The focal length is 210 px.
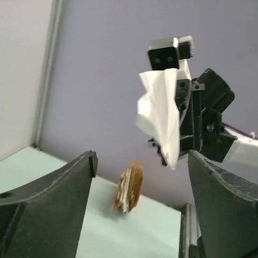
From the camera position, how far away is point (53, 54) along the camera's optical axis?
2.736 ft

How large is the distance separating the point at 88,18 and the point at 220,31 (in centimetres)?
46.5

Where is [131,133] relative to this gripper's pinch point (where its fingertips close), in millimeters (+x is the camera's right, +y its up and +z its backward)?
(3, 2, -710)

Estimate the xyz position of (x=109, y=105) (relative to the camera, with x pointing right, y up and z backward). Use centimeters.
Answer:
(-7.7, 9.6, -84.9)

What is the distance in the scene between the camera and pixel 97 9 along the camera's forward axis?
74.8cm

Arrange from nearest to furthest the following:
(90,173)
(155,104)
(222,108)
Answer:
(90,173), (155,104), (222,108)

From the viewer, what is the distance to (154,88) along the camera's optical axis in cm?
19.2

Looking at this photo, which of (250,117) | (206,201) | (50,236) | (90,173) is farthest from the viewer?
(250,117)

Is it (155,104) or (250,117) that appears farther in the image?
(250,117)

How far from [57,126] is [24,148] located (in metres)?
0.16

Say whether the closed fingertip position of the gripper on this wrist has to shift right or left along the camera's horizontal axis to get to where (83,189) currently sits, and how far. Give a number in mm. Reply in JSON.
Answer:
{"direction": "left", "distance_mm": 36}

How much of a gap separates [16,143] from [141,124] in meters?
0.85

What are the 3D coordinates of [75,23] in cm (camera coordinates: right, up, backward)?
(-19.6, 38.7, -78.6)

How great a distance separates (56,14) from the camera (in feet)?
2.55

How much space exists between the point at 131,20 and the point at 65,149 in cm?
60.6

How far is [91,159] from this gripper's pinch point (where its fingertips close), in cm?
3.5

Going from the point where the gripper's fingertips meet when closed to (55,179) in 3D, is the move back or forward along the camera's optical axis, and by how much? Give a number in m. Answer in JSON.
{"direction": "back", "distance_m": 0.052}

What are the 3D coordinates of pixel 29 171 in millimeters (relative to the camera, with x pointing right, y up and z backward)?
(-367, -156, -797)

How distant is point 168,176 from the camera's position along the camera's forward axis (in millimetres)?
875

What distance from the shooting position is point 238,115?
0.73 metres

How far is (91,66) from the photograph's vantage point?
82.0 centimetres

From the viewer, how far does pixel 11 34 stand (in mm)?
643

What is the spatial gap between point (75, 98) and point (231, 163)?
2.213 feet

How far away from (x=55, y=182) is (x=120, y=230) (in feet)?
2.16

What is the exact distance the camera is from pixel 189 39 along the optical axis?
0.948 feet

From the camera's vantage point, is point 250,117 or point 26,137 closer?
point 250,117

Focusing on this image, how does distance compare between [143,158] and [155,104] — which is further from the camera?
[143,158]
